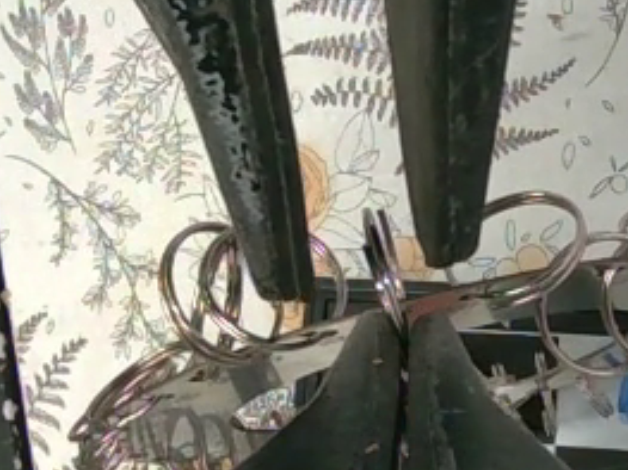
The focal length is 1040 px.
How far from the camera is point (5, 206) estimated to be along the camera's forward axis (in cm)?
42.0

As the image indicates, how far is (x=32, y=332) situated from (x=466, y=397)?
0.32m

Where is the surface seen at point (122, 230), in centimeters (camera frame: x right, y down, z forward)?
(-7.2, -0.2, 40.4)

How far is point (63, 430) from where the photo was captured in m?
0.39

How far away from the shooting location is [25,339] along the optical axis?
1.325ft

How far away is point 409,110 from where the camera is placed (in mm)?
126

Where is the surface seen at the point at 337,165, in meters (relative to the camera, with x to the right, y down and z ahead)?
(0.010, -0.026, 0.388)

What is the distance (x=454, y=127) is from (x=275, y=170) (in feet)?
0.07

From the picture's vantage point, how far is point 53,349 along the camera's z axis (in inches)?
15.76

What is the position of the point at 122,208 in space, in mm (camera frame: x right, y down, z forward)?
(-72, -10, 406)

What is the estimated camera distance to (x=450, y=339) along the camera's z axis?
0.13m

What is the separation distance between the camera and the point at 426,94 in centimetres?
11.6

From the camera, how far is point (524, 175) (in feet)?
1.21

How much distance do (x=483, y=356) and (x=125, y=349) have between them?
0.446ft

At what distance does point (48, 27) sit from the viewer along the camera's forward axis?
43.4cm
